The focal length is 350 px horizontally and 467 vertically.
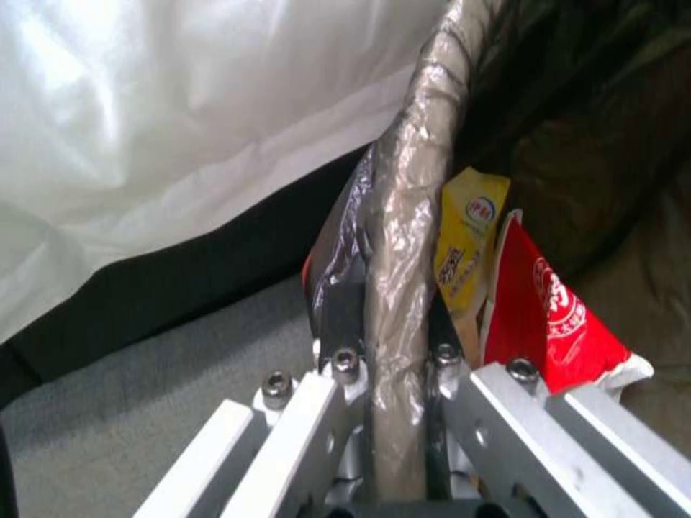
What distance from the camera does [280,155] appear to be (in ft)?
0.69

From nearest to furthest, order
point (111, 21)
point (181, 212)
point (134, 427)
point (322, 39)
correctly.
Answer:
1. point (111, 21)
2. point (322, 39)
3. point (181, 212)
4. point (134, 427)

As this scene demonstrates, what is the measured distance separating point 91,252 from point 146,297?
0.279ft

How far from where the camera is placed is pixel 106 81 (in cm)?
13.0

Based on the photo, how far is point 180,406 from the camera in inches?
12.19

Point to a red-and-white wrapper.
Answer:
[547, 317]

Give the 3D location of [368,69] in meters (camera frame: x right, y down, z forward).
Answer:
(0.013, -0.078, 0.189)

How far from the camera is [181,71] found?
0.462 ft

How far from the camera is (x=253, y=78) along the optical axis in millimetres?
160

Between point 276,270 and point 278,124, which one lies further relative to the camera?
point 276,270

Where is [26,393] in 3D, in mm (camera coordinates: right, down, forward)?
(-263, 82, 287)

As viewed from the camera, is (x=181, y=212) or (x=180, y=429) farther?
(x=180, y=429)

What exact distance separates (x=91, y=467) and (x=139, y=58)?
286 millimetres

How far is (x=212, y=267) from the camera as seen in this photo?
0.29 metres

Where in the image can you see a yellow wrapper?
(468, 244)

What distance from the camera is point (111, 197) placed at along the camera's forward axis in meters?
0.17

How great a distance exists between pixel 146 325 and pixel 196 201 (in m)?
0.15

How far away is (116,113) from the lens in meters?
0.14

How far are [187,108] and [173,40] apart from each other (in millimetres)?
26
